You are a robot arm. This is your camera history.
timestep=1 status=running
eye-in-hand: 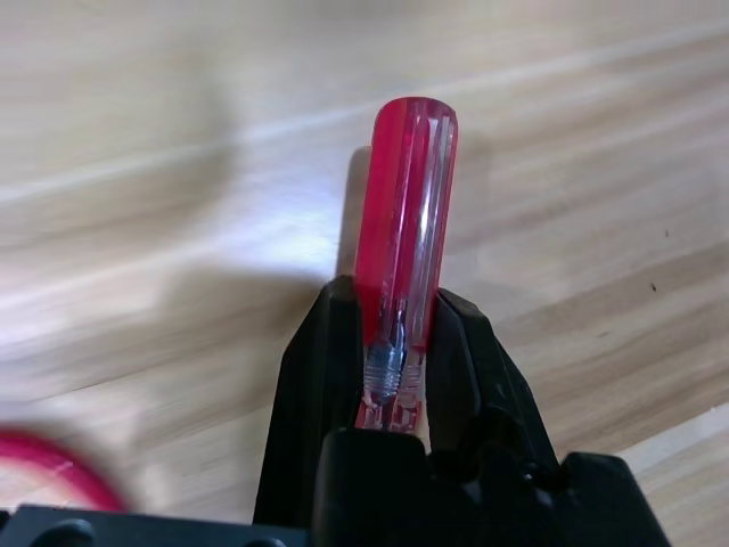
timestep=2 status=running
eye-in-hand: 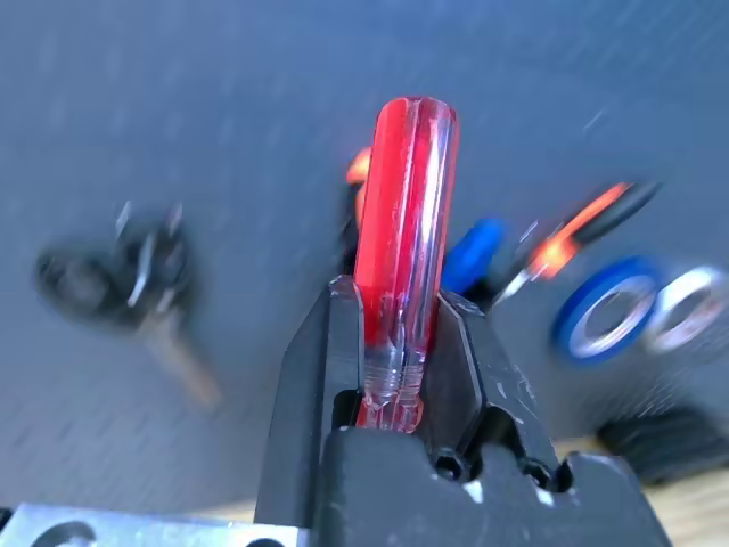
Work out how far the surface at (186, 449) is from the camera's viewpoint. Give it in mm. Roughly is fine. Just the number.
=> 335
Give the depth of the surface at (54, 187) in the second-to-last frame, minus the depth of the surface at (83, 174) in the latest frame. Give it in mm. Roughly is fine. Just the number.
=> -78
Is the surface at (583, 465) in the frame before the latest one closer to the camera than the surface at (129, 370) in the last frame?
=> Yes
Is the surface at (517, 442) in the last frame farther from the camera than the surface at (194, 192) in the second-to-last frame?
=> No
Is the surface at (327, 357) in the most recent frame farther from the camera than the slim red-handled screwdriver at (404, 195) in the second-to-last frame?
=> No
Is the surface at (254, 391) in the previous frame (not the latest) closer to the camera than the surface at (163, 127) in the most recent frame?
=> Yes
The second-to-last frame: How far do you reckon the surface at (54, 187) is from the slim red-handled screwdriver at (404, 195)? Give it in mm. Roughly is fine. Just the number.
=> 108
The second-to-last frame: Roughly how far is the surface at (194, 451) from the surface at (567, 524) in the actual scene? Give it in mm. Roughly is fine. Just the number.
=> 109
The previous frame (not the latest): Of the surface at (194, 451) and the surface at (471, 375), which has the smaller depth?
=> surface at (471, 375)
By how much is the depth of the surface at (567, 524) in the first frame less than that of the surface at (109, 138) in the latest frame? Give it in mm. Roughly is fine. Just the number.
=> 151
